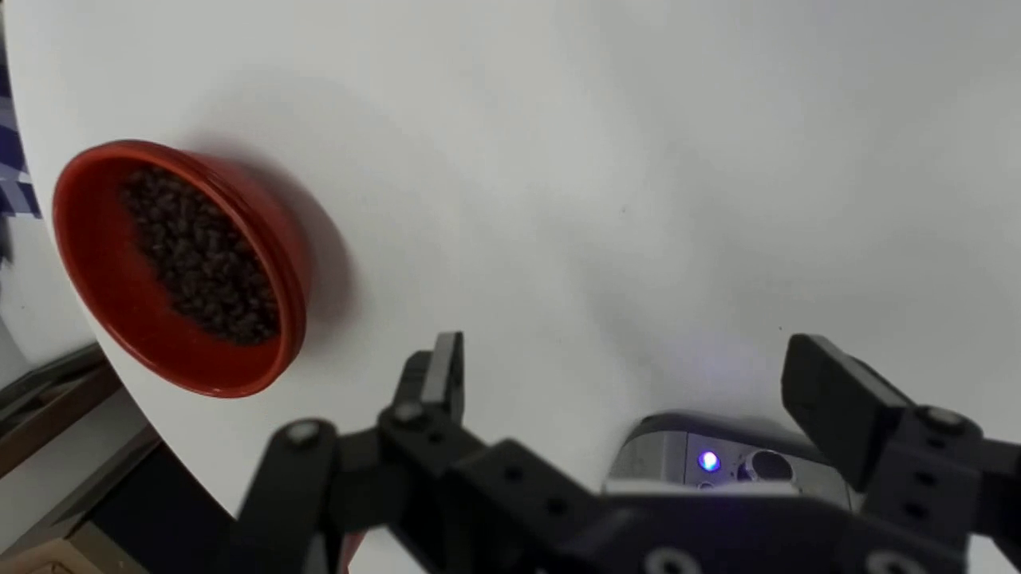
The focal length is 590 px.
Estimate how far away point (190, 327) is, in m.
0.418
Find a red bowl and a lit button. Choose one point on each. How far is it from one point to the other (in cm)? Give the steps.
Red bowl: pixel (288, 262), depth ≈ 33.8 cm
Lit button: pixel (710, 461), depth ≈ 32.0 cm
Offset in the image plane ≈ 26.2 cm
Depth offset = 33.8 - 32.0 = 1.8 cm
Total distance = √(offset in the image plane² + depth offset²) = √(26.2² + 1.8²) = 26.3 cm
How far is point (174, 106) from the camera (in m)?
0.358
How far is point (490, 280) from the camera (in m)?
0.352
